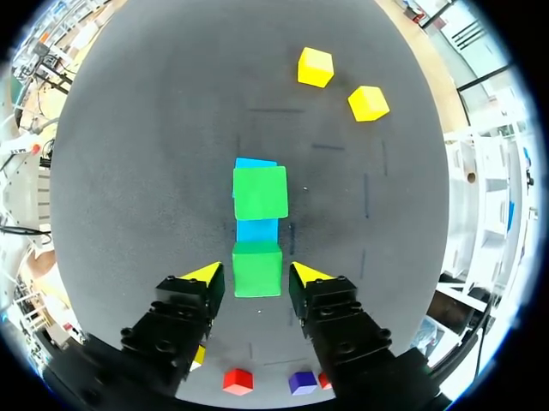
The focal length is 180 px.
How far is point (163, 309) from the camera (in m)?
0.06
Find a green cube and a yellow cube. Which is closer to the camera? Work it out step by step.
Green cube: pixel (260, 186), depth ≈ 10.0 cm
Yellow cube: pixel (315, 64), depth ≈ 13.2 cm
Compare the depths: 10.0 < 13.2
Closer: green cube
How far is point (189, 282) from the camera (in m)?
0.07
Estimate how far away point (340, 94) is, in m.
0.16
